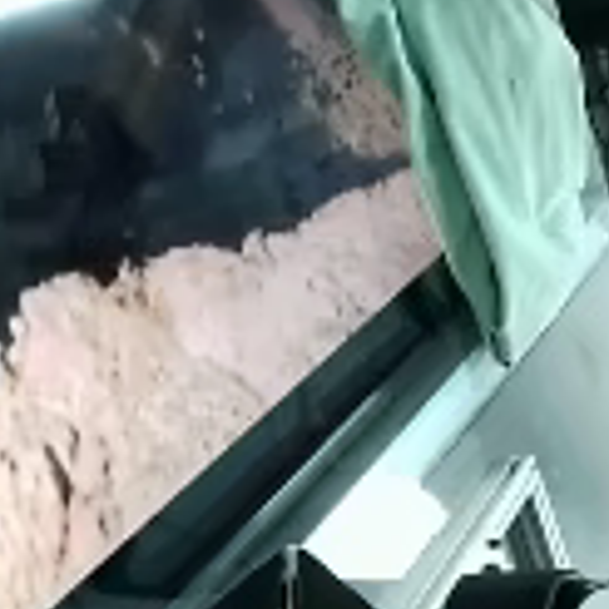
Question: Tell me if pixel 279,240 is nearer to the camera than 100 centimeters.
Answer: Yes.

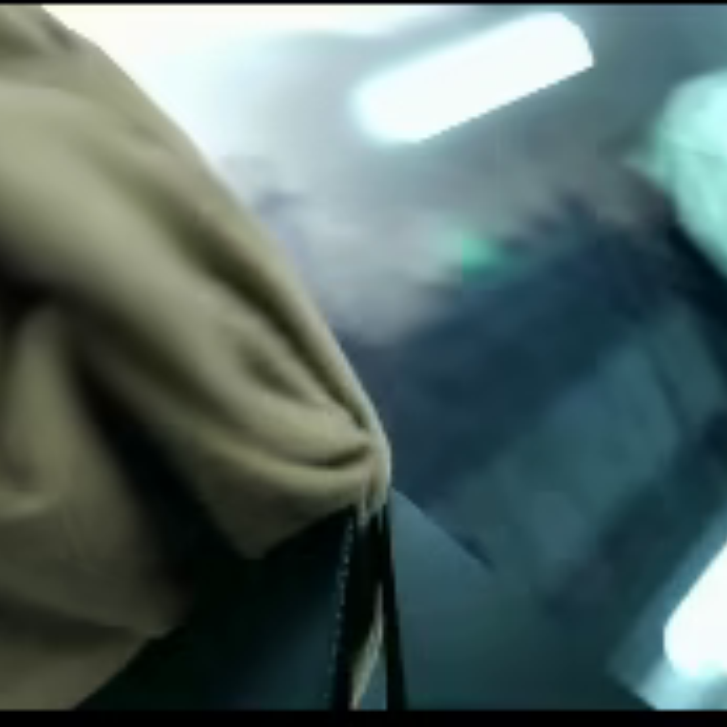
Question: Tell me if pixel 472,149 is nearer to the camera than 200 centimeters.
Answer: Yes.

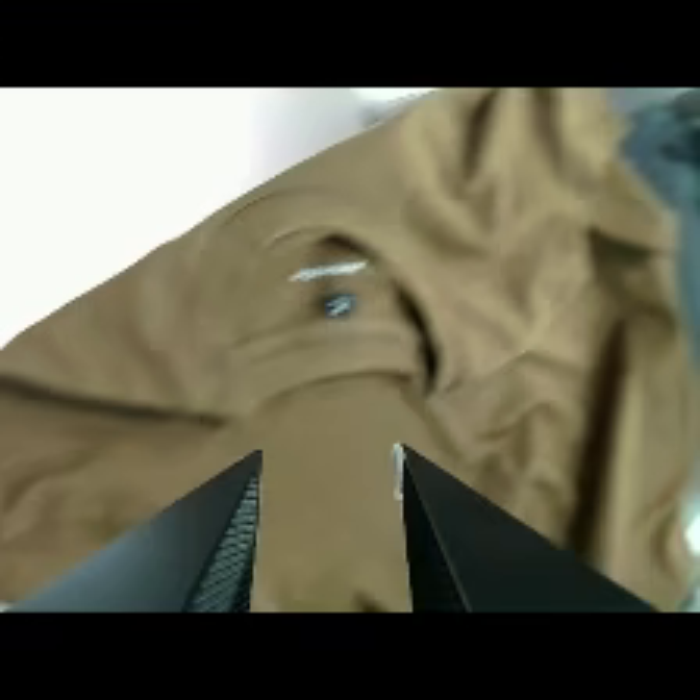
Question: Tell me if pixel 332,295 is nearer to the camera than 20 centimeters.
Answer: No.

